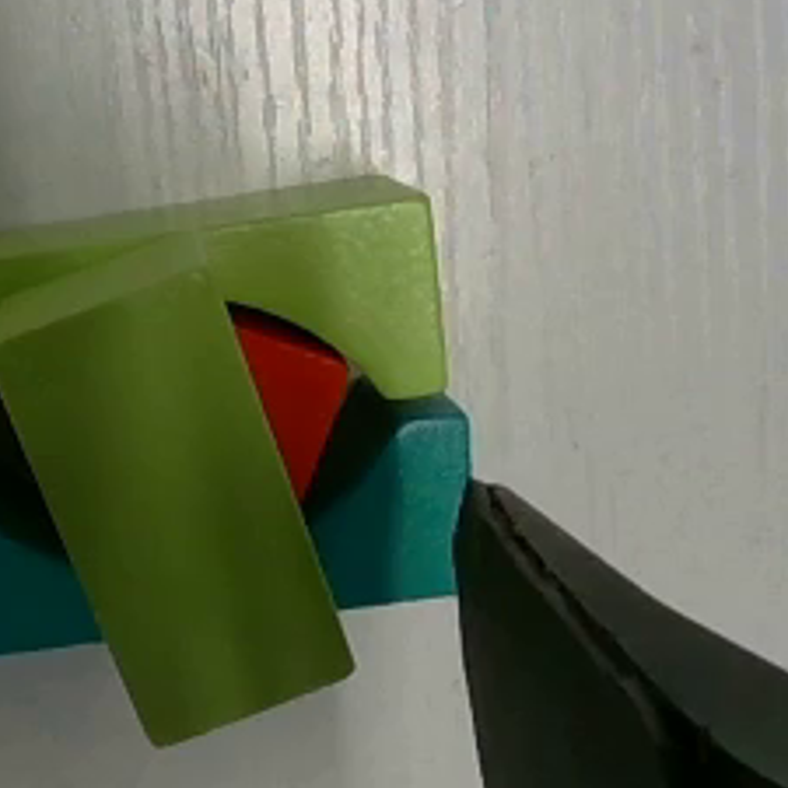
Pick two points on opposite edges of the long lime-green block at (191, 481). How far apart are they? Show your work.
Actual size ≈ 2.5 cm
Edge pixels: (60, 532), (276, 449)
Size in the image = √((276 - 60)² + (532 - 449)²) = 231 px
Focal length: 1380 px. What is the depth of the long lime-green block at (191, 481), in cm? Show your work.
Depth = focal length · actual size / size in the image = 1380 · 2.5 / 231 = 14.9 cm
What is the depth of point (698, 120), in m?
0.194
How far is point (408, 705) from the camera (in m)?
0.210
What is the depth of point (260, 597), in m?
0.151
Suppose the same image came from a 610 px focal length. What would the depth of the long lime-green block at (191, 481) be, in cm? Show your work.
Depth = focal length · actual size / size in the image = 610 · 2.5 / 231 = 6.6 cm
